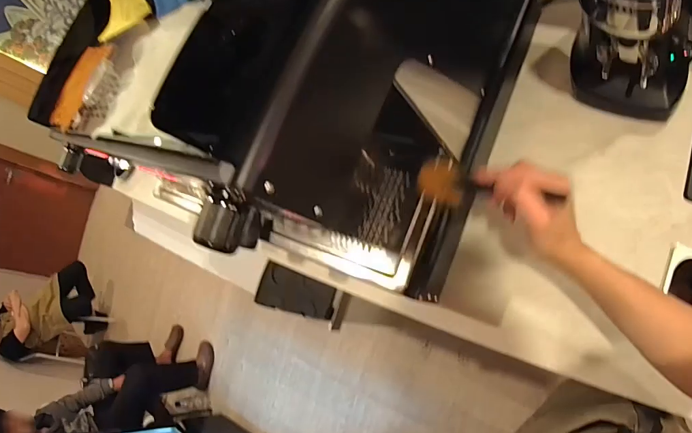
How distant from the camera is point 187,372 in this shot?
2349mm

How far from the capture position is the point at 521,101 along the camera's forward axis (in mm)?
648

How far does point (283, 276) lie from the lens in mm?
901

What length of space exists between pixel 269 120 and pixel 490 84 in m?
0.378

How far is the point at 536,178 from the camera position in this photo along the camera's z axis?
1.272 feet

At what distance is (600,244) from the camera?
1.739 ft

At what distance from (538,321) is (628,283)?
8.01 inches

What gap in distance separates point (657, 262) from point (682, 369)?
225 mm

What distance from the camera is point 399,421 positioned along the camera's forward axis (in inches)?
58.79

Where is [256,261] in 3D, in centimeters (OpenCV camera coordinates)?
(-21.0, 9.8, 95.5)

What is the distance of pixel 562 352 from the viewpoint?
1.693 feet

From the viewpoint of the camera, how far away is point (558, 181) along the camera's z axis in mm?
388

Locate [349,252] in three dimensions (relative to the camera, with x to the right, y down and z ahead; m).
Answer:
(0.005, 0.050, 0.581)

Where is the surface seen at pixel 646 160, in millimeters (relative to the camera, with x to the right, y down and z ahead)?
(443, -103, 511)

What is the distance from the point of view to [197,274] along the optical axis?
2402 millimetres
